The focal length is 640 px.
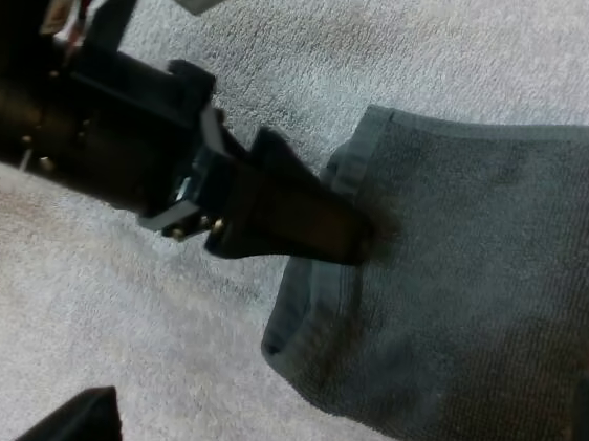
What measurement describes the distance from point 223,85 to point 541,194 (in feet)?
0.642

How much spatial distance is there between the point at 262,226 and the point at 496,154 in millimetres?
133

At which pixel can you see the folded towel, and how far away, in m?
(492, 273), 0.297 m

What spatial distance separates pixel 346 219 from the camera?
0.282 metres

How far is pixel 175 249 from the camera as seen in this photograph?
380 millimetres

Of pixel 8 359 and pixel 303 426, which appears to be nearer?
pixel 303 426

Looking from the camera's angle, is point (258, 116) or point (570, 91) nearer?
point (570, 91)

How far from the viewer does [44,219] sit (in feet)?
1.382

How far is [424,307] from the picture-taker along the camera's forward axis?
30.6 centimetres

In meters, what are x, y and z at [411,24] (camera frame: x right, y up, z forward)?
(0.064, 0.107, 0.348)

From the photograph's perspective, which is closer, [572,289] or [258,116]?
[572,289]

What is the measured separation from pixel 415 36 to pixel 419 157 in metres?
0.072

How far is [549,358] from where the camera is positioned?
0.280m

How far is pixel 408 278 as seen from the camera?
0.313 metres

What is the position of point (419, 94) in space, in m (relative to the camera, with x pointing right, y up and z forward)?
(0.067, 0.067, 0.339)

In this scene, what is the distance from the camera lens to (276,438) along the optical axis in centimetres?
33.6

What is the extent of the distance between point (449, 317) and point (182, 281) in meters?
0.157

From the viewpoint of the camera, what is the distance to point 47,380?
0.398 m
